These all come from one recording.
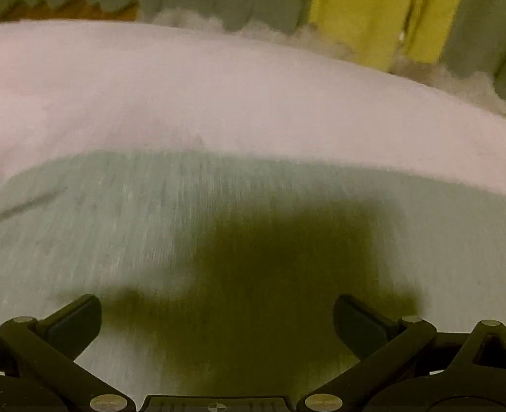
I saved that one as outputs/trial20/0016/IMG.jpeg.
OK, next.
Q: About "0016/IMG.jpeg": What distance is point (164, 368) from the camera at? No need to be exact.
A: 14 centimeters.
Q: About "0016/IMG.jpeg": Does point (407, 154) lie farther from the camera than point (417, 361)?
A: Yes.
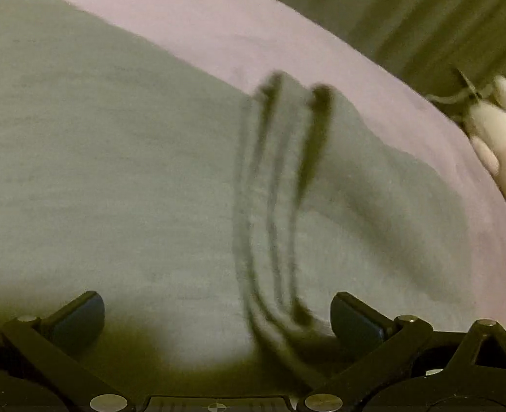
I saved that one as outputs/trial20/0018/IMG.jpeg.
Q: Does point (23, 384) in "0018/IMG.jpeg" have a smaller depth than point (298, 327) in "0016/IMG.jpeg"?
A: Yes.
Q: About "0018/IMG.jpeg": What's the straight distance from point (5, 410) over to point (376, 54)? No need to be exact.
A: 164 centimeters.
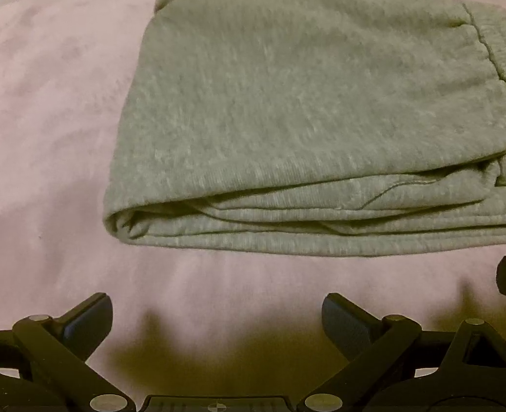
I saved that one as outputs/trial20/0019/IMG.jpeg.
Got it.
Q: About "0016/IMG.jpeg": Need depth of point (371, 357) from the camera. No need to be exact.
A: 8 centimeters.
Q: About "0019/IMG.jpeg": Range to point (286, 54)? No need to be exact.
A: 25 centimeters.
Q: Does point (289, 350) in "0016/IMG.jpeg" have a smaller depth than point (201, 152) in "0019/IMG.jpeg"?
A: Yes.
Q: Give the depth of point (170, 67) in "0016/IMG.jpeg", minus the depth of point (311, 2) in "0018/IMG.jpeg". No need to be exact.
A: -95 centimeters.
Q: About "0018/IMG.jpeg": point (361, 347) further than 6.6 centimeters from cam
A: Yes.
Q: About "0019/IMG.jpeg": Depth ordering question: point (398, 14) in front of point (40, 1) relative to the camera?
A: Yes.
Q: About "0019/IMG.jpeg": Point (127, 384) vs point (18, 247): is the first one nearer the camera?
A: Yes.
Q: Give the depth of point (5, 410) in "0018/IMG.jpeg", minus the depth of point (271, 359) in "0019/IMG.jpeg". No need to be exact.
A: -13 centimeters.
